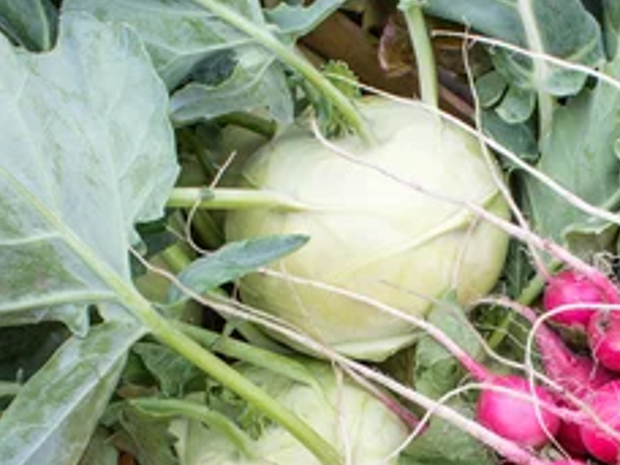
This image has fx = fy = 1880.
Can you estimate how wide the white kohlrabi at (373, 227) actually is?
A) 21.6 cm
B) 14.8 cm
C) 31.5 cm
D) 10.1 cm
D)
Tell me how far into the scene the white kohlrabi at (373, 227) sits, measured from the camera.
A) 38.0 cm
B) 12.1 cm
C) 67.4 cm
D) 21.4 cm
C)
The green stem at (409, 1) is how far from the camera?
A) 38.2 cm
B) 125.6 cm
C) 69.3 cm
C)
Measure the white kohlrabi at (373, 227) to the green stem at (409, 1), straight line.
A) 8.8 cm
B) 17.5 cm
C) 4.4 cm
A)
